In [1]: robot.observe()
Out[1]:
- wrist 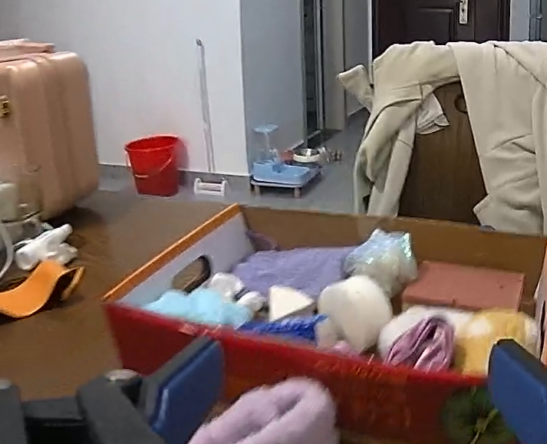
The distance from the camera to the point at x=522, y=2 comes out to 3.98 m.
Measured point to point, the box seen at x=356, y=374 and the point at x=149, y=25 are 3.02 m apart.
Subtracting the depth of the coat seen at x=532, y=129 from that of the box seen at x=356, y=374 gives -0.69 m.
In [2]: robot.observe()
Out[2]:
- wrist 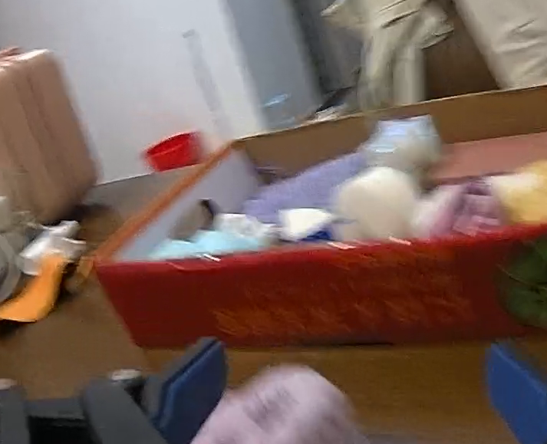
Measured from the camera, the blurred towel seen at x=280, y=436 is 0.20 m away.
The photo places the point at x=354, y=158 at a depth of 0.46 m.
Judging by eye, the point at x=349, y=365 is 0.31 m from the camera.
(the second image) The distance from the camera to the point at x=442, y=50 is 1.04 m.
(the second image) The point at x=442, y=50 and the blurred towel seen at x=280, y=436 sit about 0.99 m from each other.
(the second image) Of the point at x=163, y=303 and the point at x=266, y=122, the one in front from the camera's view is the point at x=163, y=303.
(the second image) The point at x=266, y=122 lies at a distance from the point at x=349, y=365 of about 2.77 m.
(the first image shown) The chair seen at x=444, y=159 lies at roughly 1.14 m from the camera.
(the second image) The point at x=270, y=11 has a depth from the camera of 3.19 m.
